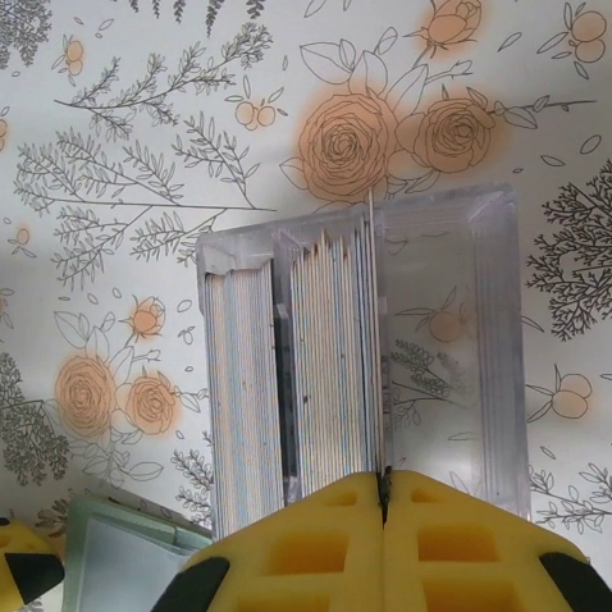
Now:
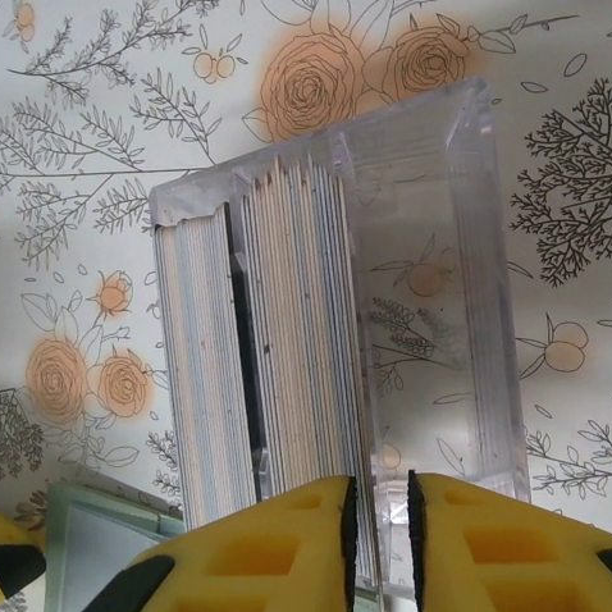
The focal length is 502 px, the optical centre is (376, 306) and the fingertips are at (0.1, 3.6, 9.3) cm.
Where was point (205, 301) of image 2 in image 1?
[248, 346]
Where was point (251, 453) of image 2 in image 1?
[283, 480]
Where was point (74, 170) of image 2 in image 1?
[114, 200]
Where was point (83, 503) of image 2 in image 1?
[104, 516]
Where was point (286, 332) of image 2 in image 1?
[322, 384]
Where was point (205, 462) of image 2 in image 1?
[240, 487]
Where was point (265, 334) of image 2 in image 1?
[305, 386]
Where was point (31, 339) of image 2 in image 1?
[62, 355]
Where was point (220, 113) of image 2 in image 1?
[259, 158]
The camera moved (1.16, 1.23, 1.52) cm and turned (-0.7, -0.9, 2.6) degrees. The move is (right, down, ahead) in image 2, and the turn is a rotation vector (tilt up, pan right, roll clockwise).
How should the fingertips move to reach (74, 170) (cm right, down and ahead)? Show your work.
Same point in image 1: (114, 200)
Lens distortion: small
Corrected for the turn = (114, 200) rotated by (0.7, 0.9, -2.6) degrees = (119, 206)
Shift in x = 119 - 74 = 45 px
Pixels from centre = 119 - 376 = -257 px
Depth = (focal length * move right - pixels from centre * move ahead) / shift = (502 * 1.16 - (-257) * 1.52) / 45 = (582.32 - (-390.64)) / 45 = 972.96 / 45 = 21.6 cm
Right of the camera ≈ -13.2 cm
Down from the camera ≈ -5.9 cm
From the fingertips = (right, down, depth) - fingertips = (-13.2, -5.9, 21.6) - (0.1, 3.6, 9.3) = (-13.3, -9.5, 12.3) cm
Would closing now pinch that exact spot? no
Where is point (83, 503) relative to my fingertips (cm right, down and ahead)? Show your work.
Same point in image 1: (104, 516)
Lens distortion: small
Corrected for the turn = (104, 516) rotated by (0.7, 0.9, -2.6) degrees = (125, 519)
Shift in x = 125 - 83 = 42 px
Pixels from centre = 125 - 376 = -251 px
Depth = (focal length * move right - pixels from centre * move ahead) / shift = (502 * 1.16 - (-251) * 1.52) / 42 = (582.32 - (-381.52)) / 42 = 963.84 / 42 = 22.9 cm
Right of the camera ≈ -13.5 cm
Down from the camera ≈ 9.2 cm
From the fingertips = (right, down, depth) - fingertips = (-13.5, 9.2, 22.9) - (0.1, 3.6, 9.3) = (-13.6, 5.6, 13.6) cm
Would closing now pinch that exact spot? no
